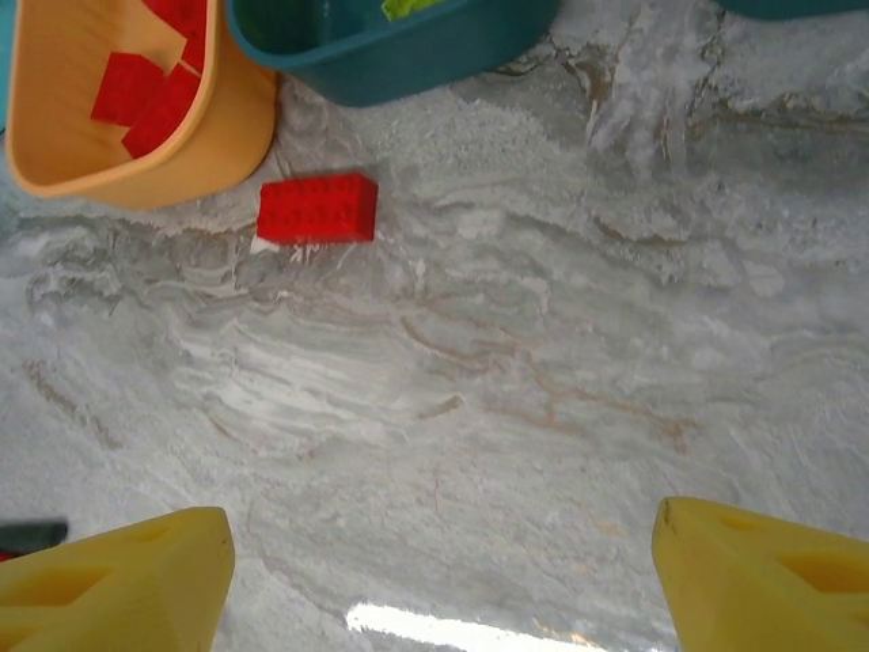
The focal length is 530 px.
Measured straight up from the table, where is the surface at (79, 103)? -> It's 0.036 m up.
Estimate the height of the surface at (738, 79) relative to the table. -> It's 0.000 m up.
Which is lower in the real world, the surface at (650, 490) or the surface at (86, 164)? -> It's the surface at (650, 490).
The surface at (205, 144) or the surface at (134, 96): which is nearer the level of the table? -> It's the surface at (134, 96).
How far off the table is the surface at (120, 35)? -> It's 0.016 m up.
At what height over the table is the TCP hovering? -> The tips are 0.149 m up.
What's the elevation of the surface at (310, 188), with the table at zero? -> It's 0.021 m up.
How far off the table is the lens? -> The camera is at 0.239 m.
